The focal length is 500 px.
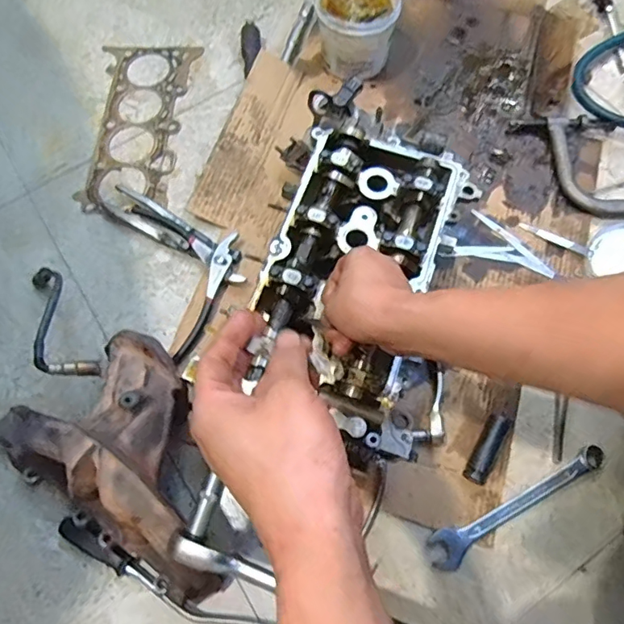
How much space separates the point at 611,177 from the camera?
713mm

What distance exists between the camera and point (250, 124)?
2.443 feet

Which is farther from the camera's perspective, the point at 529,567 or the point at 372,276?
the point at 529,567

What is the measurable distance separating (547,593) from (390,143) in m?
0.519

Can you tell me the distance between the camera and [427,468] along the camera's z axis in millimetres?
572

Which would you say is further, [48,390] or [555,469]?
[48,390]

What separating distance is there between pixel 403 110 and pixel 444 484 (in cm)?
54.7

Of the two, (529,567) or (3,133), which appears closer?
(529,567)

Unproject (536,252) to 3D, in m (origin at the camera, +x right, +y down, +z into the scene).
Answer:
(0.300, -0.079, 0.667)

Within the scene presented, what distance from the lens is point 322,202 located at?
543 mm

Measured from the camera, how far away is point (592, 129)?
73.6 cm

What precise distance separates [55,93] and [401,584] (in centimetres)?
87.3

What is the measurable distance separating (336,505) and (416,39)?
2.634 ft

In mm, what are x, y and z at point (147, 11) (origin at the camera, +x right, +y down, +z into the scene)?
(-289, -527, 876)

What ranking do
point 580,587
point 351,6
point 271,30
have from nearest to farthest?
1. point 580,587
2. point 351,6
3. point 271,30

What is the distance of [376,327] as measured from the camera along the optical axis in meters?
0.368

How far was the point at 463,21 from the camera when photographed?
829mm

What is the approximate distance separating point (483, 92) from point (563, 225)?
256 millimetres

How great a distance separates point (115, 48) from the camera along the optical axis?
84.9 centimetres

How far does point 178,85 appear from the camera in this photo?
81.0 centimetres

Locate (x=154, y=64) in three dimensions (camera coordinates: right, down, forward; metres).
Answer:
(-0.260, -0.408, 0.825)

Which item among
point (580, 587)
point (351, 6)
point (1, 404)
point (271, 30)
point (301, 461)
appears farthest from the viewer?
point (271, 30)

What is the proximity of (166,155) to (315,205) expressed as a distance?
331 millimetres
